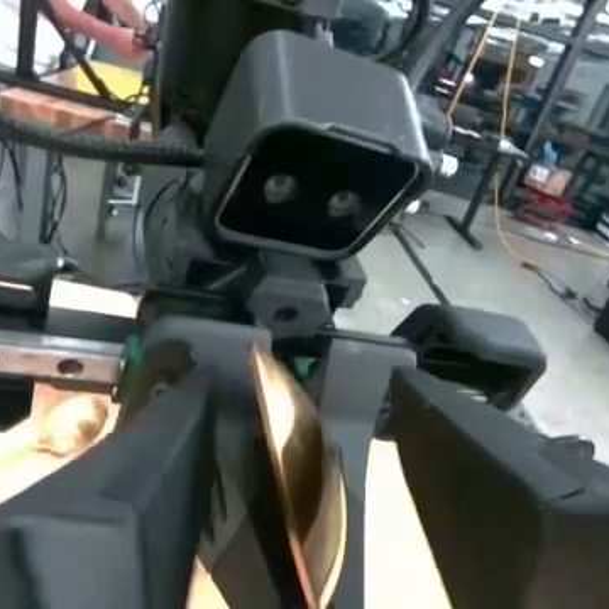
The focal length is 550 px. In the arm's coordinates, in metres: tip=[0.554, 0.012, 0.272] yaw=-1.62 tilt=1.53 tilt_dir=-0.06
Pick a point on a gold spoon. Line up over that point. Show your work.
Gold spoon: pixel (73, 423)
Spot straight below the gripper: (284, 488)
Gap right in the image ~ -0.107 m
Gap up in the image ~ 0.270 m
Image right, in the arm's axes = (cos(yaw), sin(yaw)) = (cos(-1.62), sin(-1.62)) = (-0.049, -0.999)
Image up, in the arm's axes = (-sin(yaw), cos(yaw)) = (0.999, -0.049)
Move = gap right * image right + gap up * image up = -0.107 * (-0.049, -0.999) + 0.270 * (0.999, -0.049) = (0.275, 0.094) m
New position = tip + move = (0.554, 0.012) + (0.275, 0.094) = (0.829, 0.106) m
Length of the move = sqrt(0.275**2 + 0.094**2) = 0.291 m
Lined up before the move (within 0.02 m)? 0.291 >= 0.02, so no
